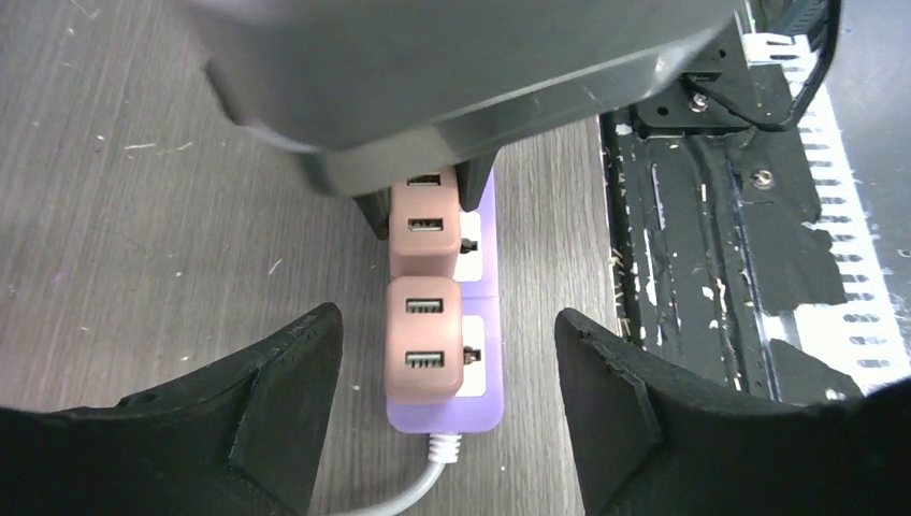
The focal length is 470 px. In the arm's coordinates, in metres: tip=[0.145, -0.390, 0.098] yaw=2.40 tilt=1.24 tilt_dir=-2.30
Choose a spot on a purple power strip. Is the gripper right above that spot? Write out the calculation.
Purple power strip: at (470, 414)
Where the gripper would land: (448, 319)
Error right in the picture: about 0.006 m
Error up in the picture: about -0.027 m
Picture right, in the arm's axes = (cos(yaw), sin(yaw)) = (cos(2.40), sin(2.40)) = (-0.737, 0.675)
Picture up, in the arm's axes = (-sin(yaw), cos(yaw)) = (-0.675, -0.737)
Move = error right * picture right + error up * picture up = 0.006 * (-0.737, 0.675) + (-0.027) * (-0.675, -0.737) = (0.014, 0.024) m
Target = tip + move = (0.145, -0.390) + (0.014, 0.024) = (0.159, -0.366) m
Distance to move = sqrt(0.014^2 + 0.024^2) = 0.028 m
Lined up (within 0.02 m)? 0.028 >= 0.02, so no
